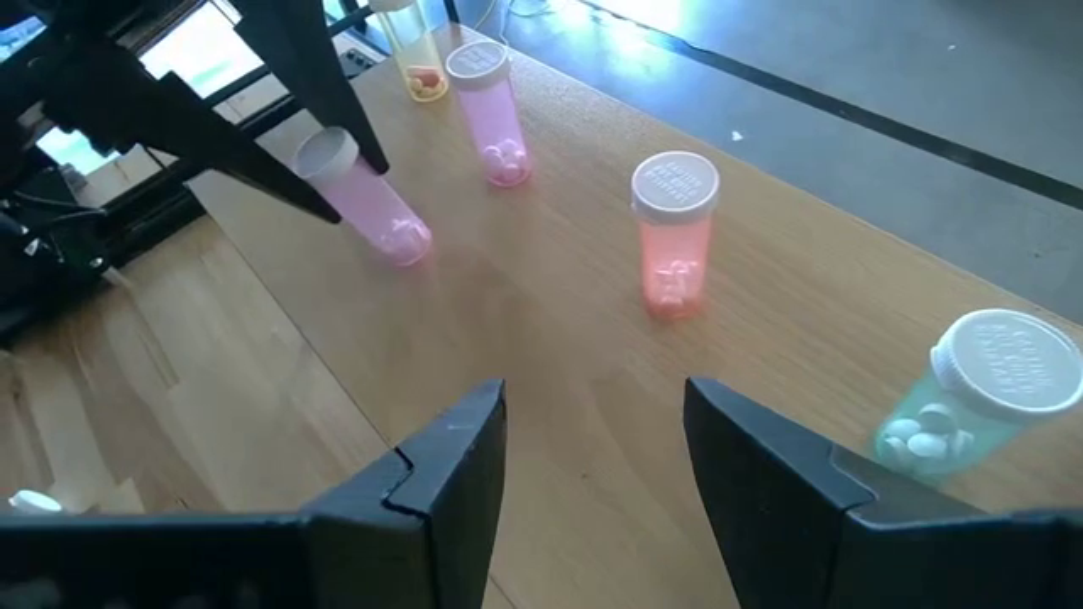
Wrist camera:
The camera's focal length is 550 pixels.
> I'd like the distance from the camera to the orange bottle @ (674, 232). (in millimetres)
171
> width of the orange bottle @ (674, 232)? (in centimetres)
2.4
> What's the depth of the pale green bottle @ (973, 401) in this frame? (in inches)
4.7
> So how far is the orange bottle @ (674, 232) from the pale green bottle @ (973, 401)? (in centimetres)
8.7
